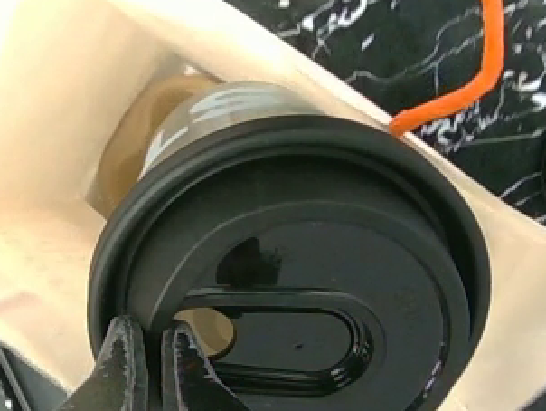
Q1. The surface at column 434, row 31 is how far from the camera in cm? Format: JSON
A1. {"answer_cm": 46.2}

Q2. Please report the distance between the lens and the surface at column 208, row 286. (Unit: cm) Format: JSON
A2. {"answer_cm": 13.9}

Q3. So how far away from us is the surface at column 357, row 143 in this picture in cm? Format: JSON
A3. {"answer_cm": 14.3}

Q4. Range to the surface at column 277, row 162 in cm? Format: JSON
A4. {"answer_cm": 14.3}

